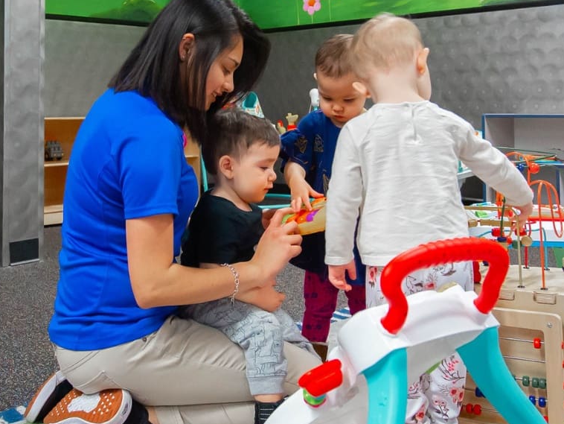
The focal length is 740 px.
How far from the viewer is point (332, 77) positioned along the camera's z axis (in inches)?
73.2

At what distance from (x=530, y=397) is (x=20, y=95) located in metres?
3.25

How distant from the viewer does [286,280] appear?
139 inches

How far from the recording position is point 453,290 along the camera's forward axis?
44.4 inches

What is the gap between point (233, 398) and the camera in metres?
1.68

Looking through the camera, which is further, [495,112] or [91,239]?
[495,112]

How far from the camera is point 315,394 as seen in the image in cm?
116

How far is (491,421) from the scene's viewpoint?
1.66 meters

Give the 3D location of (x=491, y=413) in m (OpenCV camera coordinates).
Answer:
(0.47, 0.46, 1.67)

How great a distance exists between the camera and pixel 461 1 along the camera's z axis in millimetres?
5707

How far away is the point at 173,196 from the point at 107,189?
16 centimetres

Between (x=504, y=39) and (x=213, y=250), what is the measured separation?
4359 millimetres

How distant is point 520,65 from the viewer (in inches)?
212

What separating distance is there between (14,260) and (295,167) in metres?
2.49

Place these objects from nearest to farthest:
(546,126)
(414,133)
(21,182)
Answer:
(414,133)
(21,182)
(546,126)

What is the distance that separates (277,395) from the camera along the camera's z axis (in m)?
1.64

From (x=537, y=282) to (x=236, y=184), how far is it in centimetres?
73

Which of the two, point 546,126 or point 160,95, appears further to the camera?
point 546,126

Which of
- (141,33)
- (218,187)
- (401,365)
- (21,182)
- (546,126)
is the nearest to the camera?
(401,365)

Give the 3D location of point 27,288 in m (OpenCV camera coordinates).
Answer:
(-1.17, 0.35, 3.42)

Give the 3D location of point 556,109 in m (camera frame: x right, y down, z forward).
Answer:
(1.96, -0.73, 5.22)

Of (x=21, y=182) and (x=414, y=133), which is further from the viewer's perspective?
(x=21, y=182)

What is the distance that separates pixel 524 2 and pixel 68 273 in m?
4.62
